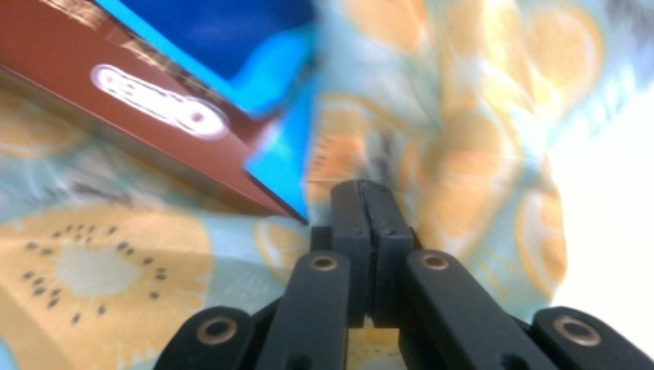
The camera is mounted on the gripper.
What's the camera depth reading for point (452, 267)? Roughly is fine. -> Point (452, 267) sits about 3in away.
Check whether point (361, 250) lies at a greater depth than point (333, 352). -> Yes.
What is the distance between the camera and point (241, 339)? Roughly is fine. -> It's about 2in away.
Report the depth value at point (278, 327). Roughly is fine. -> Around 2in.
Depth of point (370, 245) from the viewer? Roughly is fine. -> The camera is 3in from point (370, 245).
